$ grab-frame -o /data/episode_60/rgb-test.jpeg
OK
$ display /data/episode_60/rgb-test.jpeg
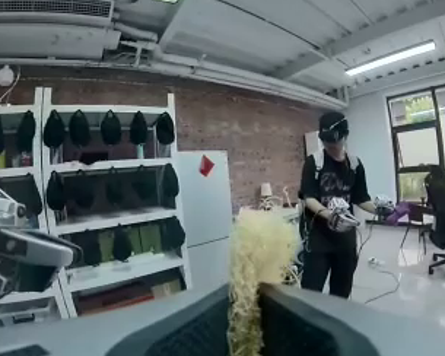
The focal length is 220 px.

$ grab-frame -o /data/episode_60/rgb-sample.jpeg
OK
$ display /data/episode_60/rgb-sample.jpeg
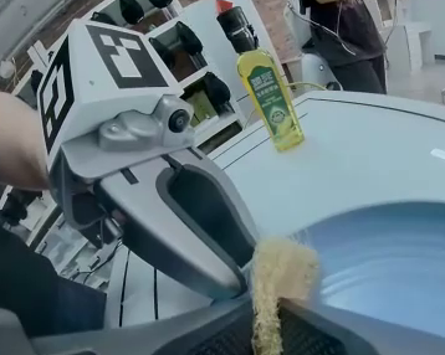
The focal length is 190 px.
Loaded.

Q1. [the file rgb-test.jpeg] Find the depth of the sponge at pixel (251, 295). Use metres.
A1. 0.09

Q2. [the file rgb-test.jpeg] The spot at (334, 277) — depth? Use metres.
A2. 1.30

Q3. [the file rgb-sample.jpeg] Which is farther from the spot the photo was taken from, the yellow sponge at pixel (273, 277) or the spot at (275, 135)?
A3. spot at (275, 135)

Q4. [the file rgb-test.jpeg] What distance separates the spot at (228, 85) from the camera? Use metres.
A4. 2.94

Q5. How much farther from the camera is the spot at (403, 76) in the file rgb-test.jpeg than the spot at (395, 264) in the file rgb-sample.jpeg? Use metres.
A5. 2.89

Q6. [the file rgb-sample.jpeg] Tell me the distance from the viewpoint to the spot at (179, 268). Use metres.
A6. 0.10

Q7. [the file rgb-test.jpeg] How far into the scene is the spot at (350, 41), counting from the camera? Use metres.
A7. 2.18

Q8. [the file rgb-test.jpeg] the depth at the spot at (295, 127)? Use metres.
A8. 3.65

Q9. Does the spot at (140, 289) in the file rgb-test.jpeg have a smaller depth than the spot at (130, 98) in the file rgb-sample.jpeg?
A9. no

